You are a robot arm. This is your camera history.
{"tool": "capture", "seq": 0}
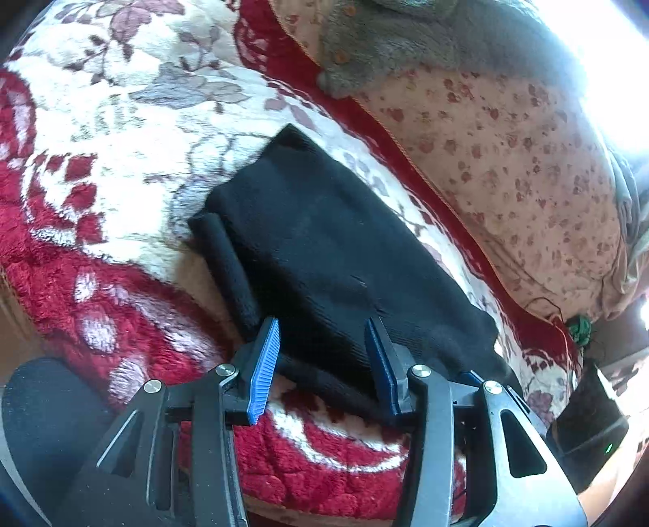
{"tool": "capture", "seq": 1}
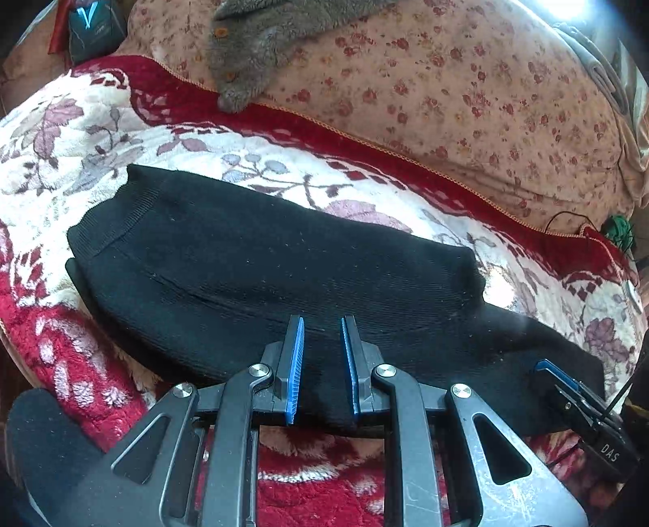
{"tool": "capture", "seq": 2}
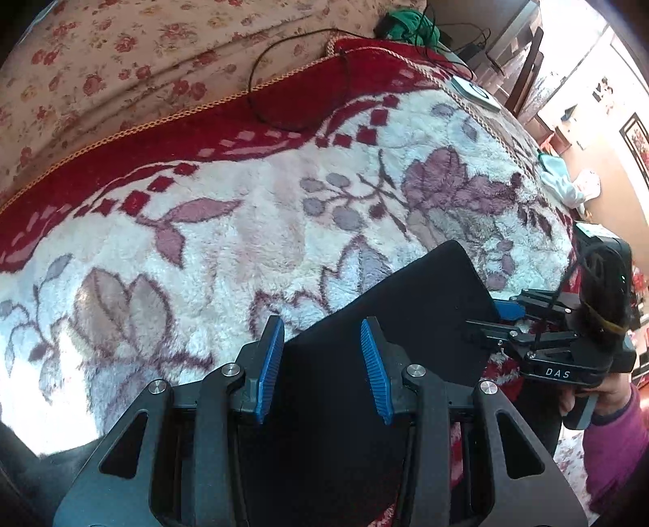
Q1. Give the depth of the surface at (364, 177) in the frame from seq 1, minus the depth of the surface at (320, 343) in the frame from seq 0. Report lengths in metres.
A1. 0.175 metres

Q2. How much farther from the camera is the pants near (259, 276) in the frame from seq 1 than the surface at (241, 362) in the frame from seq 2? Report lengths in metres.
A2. 0.054 metres

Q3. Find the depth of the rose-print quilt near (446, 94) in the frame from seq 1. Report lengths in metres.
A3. 0.334 metres

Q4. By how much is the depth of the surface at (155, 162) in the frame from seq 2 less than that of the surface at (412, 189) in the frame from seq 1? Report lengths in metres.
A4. 0.132 metres

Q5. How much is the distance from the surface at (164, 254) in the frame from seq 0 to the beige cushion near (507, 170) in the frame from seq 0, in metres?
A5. 0.585 metres

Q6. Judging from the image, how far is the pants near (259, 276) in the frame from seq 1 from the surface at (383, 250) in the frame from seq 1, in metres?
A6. 0.088 metres

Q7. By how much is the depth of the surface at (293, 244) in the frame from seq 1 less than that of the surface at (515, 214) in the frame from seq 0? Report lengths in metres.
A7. 0.262 metres

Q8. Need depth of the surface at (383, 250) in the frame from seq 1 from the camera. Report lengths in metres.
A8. 0.173 metres

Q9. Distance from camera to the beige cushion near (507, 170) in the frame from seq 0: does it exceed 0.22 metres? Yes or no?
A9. yes

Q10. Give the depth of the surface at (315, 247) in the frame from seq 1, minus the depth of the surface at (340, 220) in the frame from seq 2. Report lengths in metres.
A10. -0.047 metres

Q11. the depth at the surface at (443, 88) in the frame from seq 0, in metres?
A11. 0.339 metres

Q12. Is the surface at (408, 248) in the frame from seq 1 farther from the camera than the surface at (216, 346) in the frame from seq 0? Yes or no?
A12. yes

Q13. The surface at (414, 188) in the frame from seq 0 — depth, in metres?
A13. 0.368 metres

